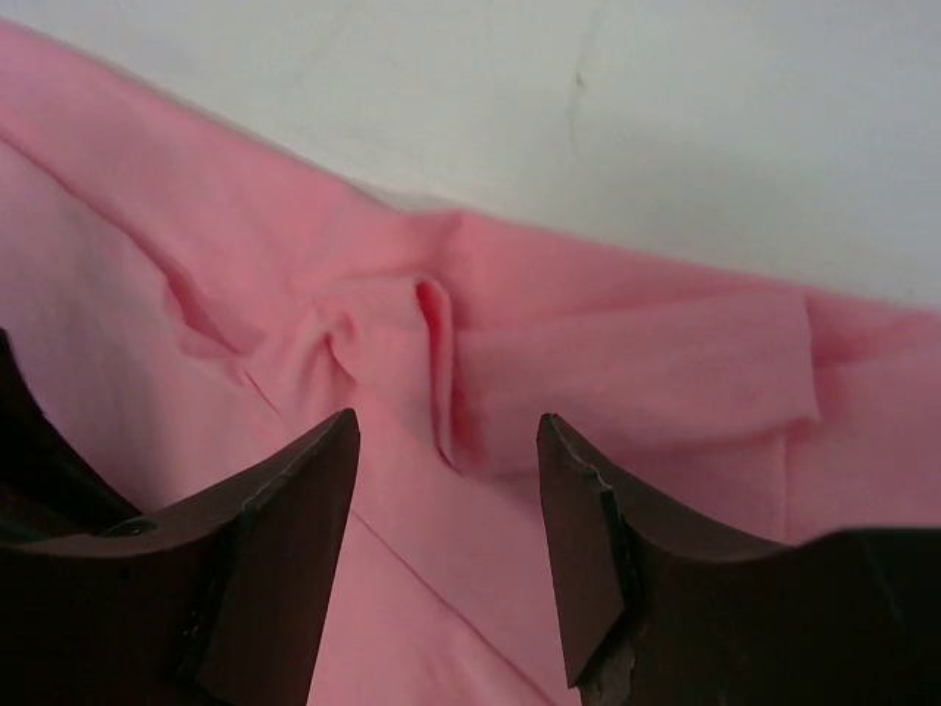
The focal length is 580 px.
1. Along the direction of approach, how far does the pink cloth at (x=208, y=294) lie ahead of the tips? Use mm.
96
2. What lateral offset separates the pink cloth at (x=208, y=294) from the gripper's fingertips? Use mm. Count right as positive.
-108
